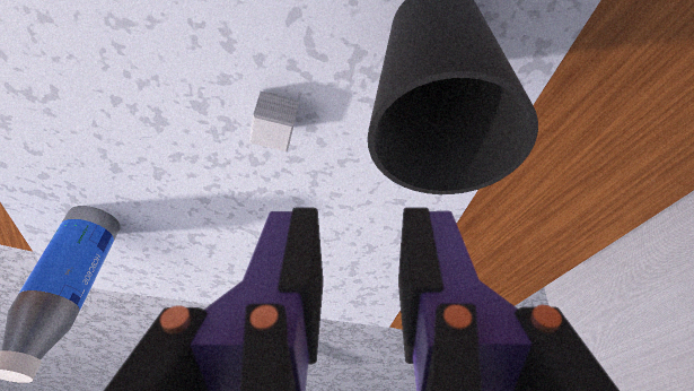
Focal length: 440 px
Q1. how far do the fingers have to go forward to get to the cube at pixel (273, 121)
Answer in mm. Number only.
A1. 168

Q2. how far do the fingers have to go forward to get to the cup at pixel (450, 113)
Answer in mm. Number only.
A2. 141

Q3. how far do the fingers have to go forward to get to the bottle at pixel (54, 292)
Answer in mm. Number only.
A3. 150

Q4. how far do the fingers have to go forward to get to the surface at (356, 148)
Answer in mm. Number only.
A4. 201

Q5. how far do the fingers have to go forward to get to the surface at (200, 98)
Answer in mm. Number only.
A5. 197

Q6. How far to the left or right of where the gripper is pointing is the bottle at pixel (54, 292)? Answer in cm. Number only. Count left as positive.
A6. 24.1

